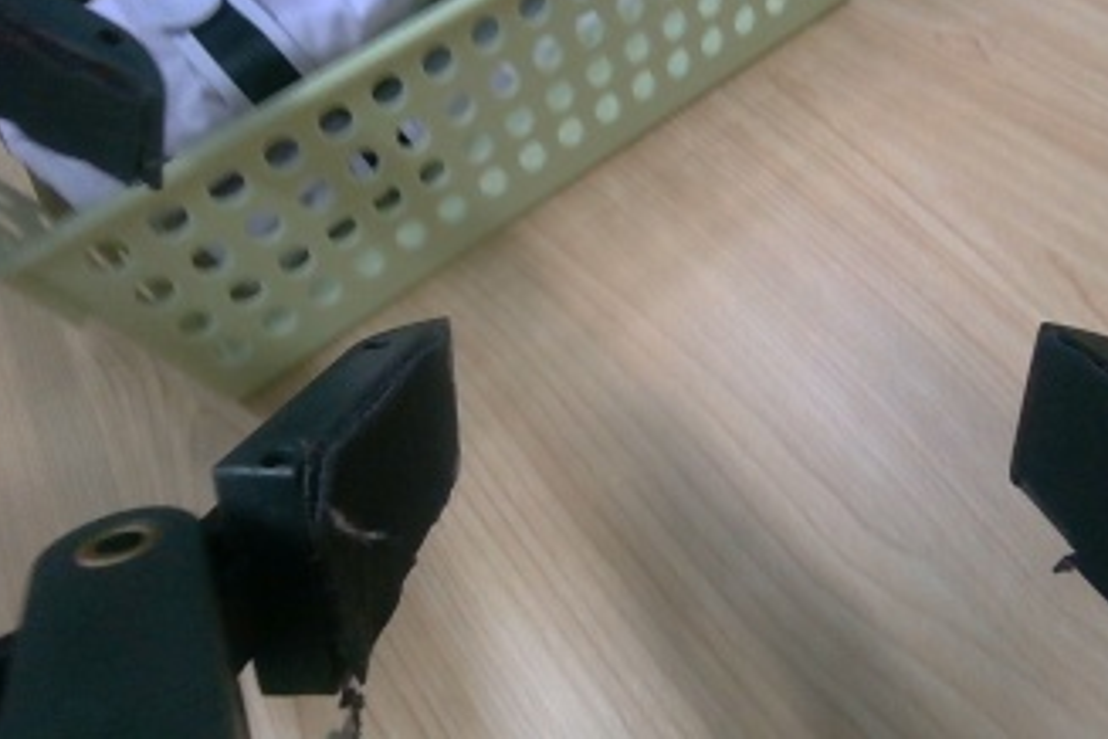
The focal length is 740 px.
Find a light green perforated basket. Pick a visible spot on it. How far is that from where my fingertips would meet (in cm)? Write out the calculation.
Where the fingertips would meet: at (721, 374), depth ≈ 11.2 cm
Light green perforated basket: at (347, 188), depth ≈ 19.6 cm
Forward = object depth - fingertip depth = 19.6 - 11.2 = 8.4 cm
Right of the fingertips ≈ -9.3 cm
Down from the fingertips ≈ -4.5 cm
Distance = √(forward² + right² + down²) = √(8.4² + (-9.3)² + (-4.5)²) = 13.3 cm
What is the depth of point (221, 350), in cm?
20.6
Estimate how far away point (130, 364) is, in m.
0.236
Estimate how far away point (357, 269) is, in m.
0.216
